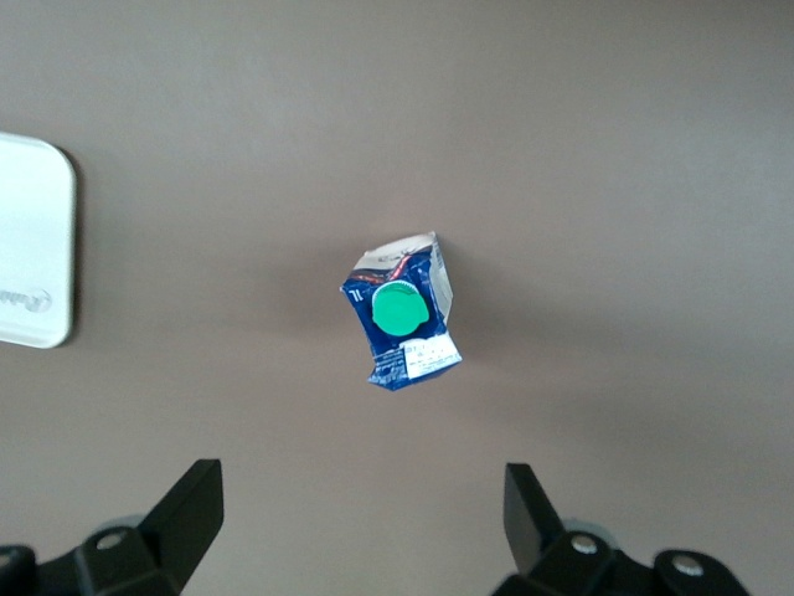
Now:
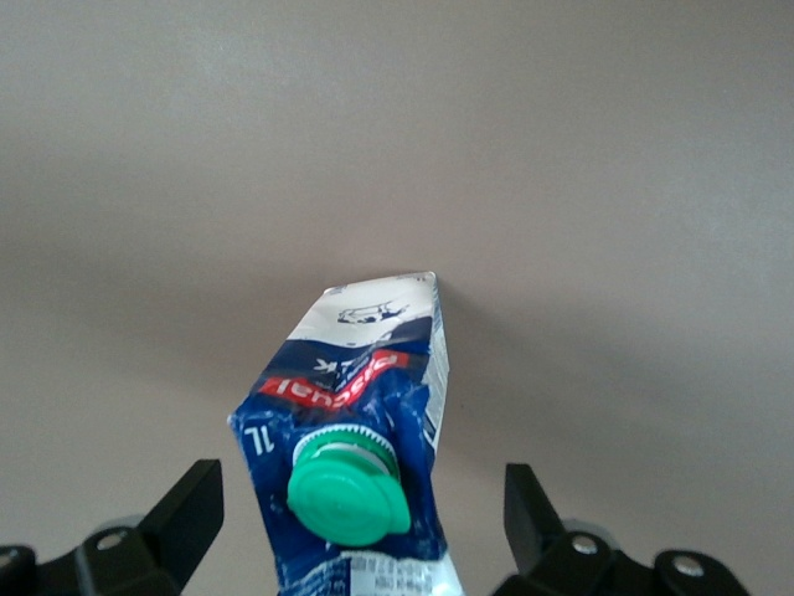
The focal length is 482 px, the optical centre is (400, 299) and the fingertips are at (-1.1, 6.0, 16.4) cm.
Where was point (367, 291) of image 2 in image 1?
[392, 246]
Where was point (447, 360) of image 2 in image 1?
[450, 288]
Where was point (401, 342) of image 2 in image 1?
[416, 252]
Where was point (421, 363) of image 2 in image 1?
[427, 258]
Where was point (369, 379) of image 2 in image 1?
[402, 266]
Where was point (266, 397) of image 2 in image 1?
[355, 280]
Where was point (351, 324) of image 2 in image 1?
[387, 261]
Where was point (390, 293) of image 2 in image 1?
[406, 244]
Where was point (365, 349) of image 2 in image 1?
[397, 262]
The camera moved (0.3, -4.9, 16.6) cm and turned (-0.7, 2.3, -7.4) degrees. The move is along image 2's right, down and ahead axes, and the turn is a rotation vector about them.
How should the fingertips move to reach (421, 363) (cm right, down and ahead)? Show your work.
Same point in image 1: (427, 258)
Lens distortion: small
With the camera's turn undone = (427, 258) rotated by (0.7, -2.3, 7.4) degrees = (413, 255)
Parallax in y = 255 - 363 = -108 px
Pixels from centre = 255 - 299 = -44 px
Depth = (focal length · move down - pixels from centre · move ahead) / parallax = (482 · (-4.9) - (-44) · 16.6) / (-108) = (-2361.8 - (-730.4)) / (-108) = -1631.4 / (-108) = 15.1 cm
Right of the camera = (x - centre x) · depth / focal length = (421 - 400) · 15.1 / 482 = 0.7 cm
Down from the camera = (y - centre y) · depth / focal length = (363 - 299) · 15.1 / 482 = 2.0 cm
From the fingertips = (right, down, depth) - fingertips = (0.7, 2.0, 15.1) - (-1.1, 6.0, 16.4) = (1.8, -4.0, -1.3) cm
Between the fingers? no
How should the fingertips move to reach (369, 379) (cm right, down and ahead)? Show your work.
Same point in image 1: (402, 266)
Lens distortion: small
With the camera's turn undone = (402, 266) rotated by (0.7, -2.3, 7.4) degrees = (387, 259)
Parallax in y = 259 - 379 = -120 px
Pixels from centre = 259 - 299 = -40 px
Depth = (focal length · move down - pixels from centre · move ahead) / parallax = (482 · (-4.9) - (-40) · 16.6) / (-120) = (-2361.8 - (-664)) / (-120) = -1697.8 / (-120) = 14.1 cm
Right of the camera = (x - centre x) · depth / focal length = (369 - 400) · 14.1 / 482 = -0.9 cm
Down from the camera = (y - centre y) · depth / focal length = (379 - 299) · 14.1 / 482 = 2.3 cm
From the fingertips = (right, down, depth) - fingertips = (-0.9, 2.3, 14.1) - (-1.1, 6.0, 16.4) = (0.2, -3.7, -2.3) cm
Between the fingers? no
